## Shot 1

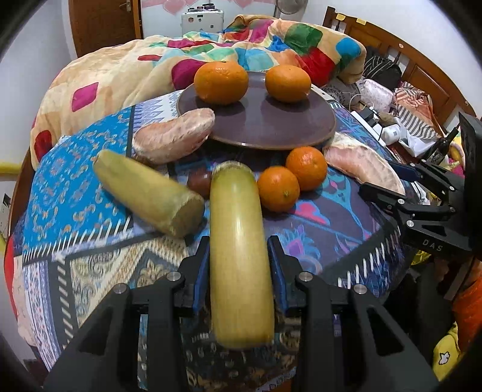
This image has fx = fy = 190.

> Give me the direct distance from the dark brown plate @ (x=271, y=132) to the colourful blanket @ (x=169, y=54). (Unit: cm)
41.0
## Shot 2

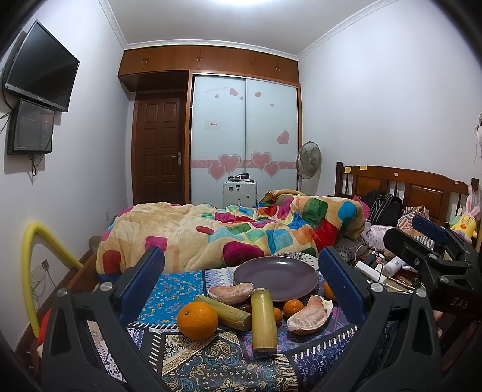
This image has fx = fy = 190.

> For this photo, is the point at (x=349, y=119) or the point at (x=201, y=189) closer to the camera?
point at (x=349, y=119)
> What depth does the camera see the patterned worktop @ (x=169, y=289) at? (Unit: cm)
35.6
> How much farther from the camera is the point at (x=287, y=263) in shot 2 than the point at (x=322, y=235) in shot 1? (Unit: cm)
32.5
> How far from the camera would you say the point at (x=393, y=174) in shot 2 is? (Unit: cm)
108.2
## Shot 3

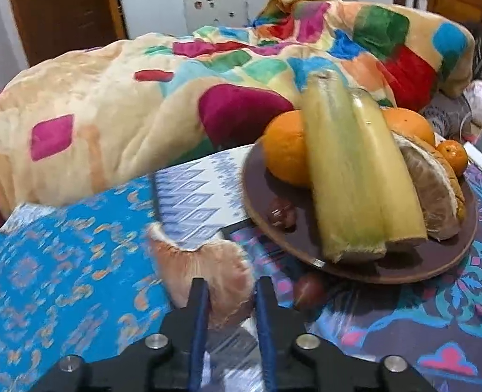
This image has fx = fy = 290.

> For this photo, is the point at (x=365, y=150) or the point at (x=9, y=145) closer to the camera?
point at (x=365, y=150)
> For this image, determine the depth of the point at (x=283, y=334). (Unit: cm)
8.2
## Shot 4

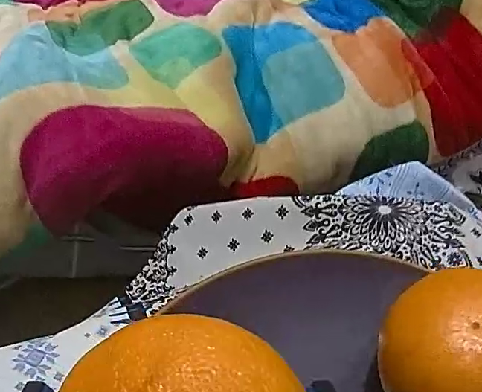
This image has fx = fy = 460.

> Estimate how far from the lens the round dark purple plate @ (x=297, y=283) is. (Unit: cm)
18.2
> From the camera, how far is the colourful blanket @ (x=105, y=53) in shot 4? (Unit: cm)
42.2
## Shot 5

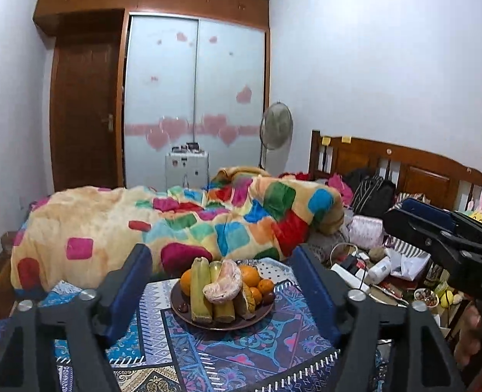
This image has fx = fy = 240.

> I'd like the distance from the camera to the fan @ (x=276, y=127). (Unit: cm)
197.9
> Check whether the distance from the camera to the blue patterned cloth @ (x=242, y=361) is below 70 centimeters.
Yes
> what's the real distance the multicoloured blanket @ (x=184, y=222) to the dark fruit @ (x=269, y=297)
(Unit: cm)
53.6
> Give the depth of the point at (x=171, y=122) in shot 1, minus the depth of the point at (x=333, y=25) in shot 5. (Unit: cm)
-126.5
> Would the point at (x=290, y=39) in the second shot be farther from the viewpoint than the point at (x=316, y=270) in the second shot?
Yes
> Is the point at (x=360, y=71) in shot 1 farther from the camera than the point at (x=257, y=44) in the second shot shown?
No
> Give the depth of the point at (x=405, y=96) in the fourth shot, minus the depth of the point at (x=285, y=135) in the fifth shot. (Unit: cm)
-161.8
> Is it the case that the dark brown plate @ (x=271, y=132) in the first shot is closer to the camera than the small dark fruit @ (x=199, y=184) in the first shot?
No
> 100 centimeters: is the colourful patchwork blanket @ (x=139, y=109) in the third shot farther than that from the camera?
No
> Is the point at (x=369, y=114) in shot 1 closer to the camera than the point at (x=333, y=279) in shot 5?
No
